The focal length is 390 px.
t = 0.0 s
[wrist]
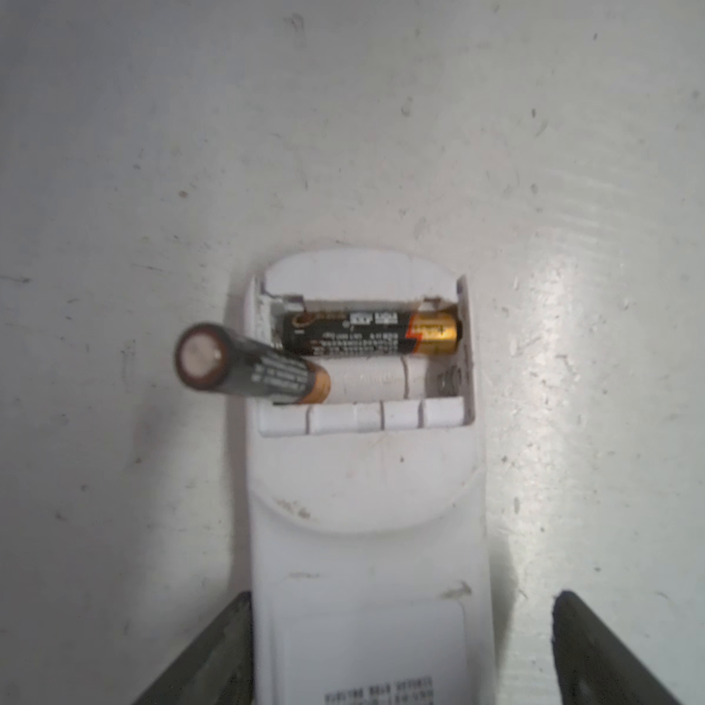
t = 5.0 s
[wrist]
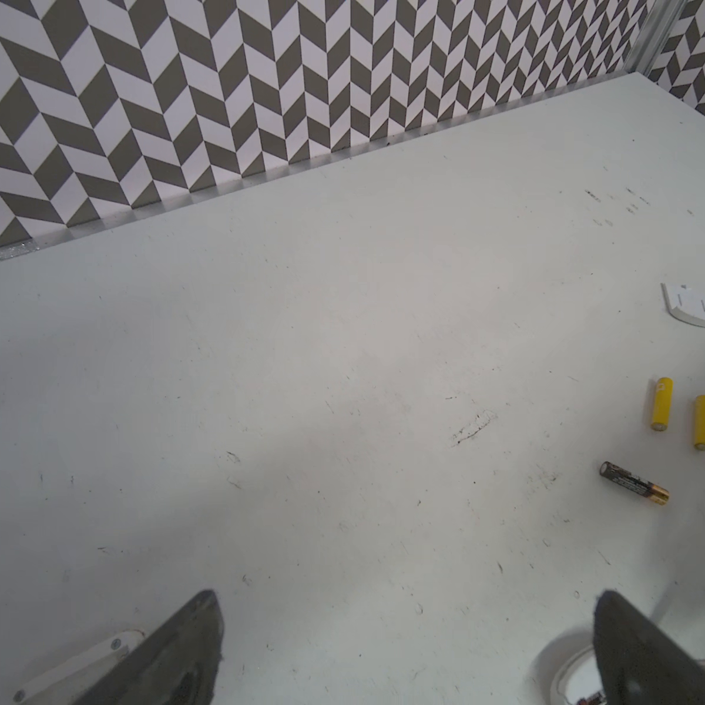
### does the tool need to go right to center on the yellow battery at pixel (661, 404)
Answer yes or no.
yes

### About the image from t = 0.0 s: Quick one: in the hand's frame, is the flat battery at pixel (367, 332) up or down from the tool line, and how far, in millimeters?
Jog 56 millimetres up.

